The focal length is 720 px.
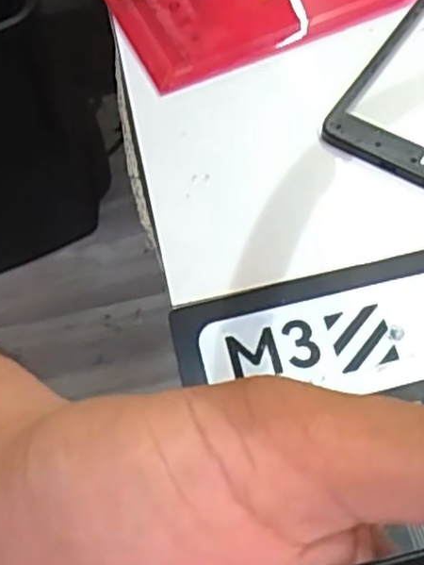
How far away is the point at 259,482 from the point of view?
0.13 m

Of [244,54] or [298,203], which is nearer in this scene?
[298,203]

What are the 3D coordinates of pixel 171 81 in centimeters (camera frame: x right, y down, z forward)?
(-2.1, -10.2, 35.8)

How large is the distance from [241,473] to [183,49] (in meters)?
0.28

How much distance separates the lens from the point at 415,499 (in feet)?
0.41

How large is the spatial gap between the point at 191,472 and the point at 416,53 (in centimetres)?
29.6

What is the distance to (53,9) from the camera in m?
1.26

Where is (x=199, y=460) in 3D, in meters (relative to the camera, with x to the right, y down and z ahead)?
(-0.002, 0.030, 0.128)

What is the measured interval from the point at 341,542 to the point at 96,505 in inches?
1.78

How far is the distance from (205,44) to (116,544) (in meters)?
0.28

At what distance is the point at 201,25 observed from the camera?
36.6 centimetres

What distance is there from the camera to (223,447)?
128 mm

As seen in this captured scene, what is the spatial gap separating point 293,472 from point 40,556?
49 millimetres

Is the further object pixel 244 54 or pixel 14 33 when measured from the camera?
pixel 14 33

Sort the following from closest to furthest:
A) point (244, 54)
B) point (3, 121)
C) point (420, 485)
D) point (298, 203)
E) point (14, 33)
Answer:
point (420, 485)
point (298, 203)
point (244, 54)
point (14, 33)
point (3, 121)

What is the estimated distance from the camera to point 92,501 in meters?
0.13

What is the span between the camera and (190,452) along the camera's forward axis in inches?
5.08

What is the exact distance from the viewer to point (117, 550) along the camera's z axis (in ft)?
0.43

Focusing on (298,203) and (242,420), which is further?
(298,203)

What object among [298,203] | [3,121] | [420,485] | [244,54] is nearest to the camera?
[420,485]

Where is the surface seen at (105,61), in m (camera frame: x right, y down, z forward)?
(-0.200, -0.414, 1.326)

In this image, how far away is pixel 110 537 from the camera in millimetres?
129

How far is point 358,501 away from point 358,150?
0.23m
